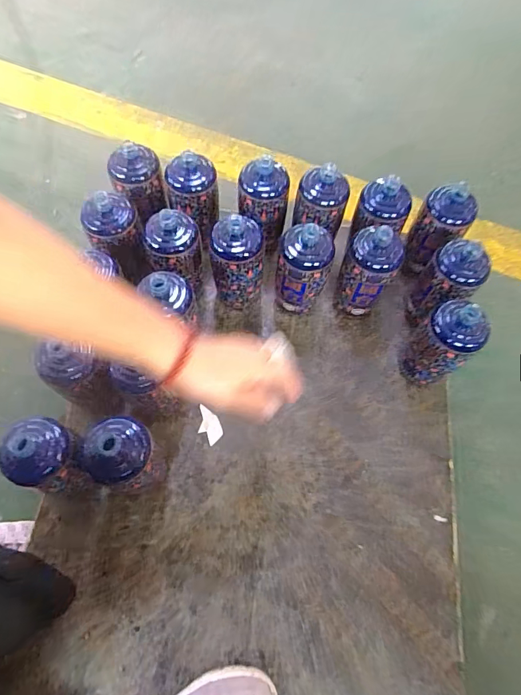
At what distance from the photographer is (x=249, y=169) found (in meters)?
0.687

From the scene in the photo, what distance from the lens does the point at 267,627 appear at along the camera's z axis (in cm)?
59.7

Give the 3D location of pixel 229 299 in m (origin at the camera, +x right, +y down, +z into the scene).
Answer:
(-0.052, -0.080, 0.731)

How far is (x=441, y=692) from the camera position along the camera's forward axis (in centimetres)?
56.5

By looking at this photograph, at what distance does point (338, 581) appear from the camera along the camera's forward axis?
61.9cm

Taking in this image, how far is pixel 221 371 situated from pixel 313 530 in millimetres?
347

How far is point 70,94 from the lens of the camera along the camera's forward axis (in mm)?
1092

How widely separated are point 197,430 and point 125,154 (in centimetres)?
43.9

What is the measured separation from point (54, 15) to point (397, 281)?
1.174 metres

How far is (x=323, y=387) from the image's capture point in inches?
28.28

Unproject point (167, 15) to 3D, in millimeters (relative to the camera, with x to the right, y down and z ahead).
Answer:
(-284, -1015, 1344)

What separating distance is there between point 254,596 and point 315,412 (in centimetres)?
27.6

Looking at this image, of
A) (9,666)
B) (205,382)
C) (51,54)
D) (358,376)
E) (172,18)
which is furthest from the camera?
(172,18)

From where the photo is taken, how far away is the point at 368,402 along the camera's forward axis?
0.712 metres

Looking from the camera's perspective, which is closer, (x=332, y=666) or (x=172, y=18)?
(x=332, y=666)

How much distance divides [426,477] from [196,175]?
586 millimetres

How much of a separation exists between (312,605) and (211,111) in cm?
123.9

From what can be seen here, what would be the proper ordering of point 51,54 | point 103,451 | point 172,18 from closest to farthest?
point 103,451 → point 51,54 → point 172,18

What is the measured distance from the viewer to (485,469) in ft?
2.595

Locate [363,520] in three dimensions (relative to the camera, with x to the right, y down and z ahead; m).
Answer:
(0.150, 0.253, 0.641)

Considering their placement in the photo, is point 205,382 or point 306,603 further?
point 306,603

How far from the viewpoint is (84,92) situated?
3.640 ft
